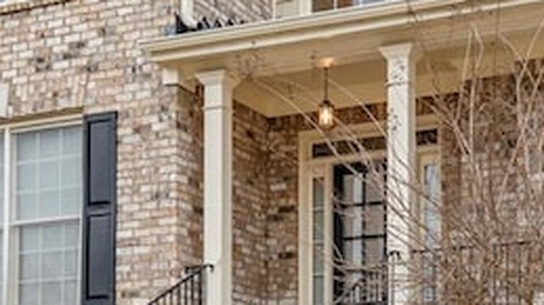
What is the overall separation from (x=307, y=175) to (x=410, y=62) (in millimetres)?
2262

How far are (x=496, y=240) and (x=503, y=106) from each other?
1321mm

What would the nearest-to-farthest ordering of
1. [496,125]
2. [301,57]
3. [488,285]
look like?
[488,285] < [496,125] < [301,57]

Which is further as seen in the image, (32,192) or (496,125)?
(32,192)

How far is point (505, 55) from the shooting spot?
1033cm

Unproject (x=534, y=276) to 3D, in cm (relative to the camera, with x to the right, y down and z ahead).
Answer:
(147, 69, 678)

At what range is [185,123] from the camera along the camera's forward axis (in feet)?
36.1

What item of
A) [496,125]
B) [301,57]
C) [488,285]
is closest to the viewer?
[488,285]

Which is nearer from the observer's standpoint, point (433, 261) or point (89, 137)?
point (433, 261)

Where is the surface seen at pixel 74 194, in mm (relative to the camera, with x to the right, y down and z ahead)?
(-1815, 392, 11423)

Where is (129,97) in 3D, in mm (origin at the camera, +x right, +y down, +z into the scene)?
(-1271, -483, 11113)

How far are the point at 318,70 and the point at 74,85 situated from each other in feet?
7.42

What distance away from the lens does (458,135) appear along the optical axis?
7.10 metres

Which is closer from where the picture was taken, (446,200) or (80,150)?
(446,200)

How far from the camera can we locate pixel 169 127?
10.9 metres

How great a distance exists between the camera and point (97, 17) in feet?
37.6

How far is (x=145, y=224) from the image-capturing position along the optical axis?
1083cm

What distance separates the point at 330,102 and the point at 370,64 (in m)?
0.78

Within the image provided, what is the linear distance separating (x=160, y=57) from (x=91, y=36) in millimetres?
962

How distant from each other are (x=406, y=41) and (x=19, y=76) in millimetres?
3912

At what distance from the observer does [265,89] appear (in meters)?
11.5

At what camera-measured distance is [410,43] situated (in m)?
9.94

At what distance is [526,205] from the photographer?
6.88m
